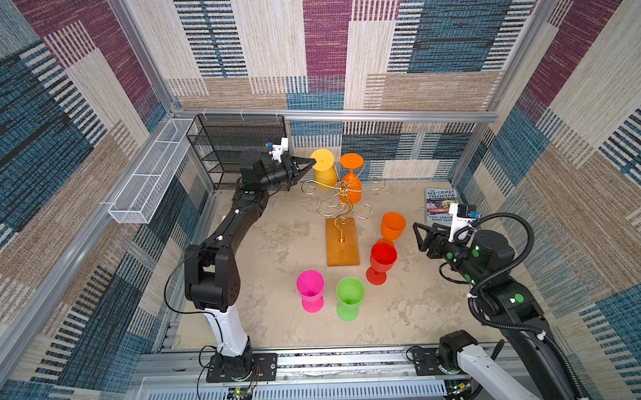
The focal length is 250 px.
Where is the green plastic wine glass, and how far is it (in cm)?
(351, 292), 81.1 cm
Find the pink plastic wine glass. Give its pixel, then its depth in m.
(310, 283), 0.811 m
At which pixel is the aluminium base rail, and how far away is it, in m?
(378, 374), 0.742 m
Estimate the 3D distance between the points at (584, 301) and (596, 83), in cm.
54.2
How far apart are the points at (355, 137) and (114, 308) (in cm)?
99.6
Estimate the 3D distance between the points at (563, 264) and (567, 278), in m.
0.038
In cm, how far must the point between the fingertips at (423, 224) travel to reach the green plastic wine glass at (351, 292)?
31.5
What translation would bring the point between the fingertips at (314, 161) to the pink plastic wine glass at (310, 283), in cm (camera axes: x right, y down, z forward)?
-1.5, 38.7, 2.9
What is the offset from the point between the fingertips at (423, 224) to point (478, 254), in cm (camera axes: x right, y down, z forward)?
3.1, 4.5, -19.6
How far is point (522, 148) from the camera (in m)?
0.840
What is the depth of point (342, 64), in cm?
84.6
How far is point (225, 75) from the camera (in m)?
0.866
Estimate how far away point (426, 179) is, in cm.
128.1
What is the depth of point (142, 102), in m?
0.810
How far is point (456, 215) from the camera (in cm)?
58.3
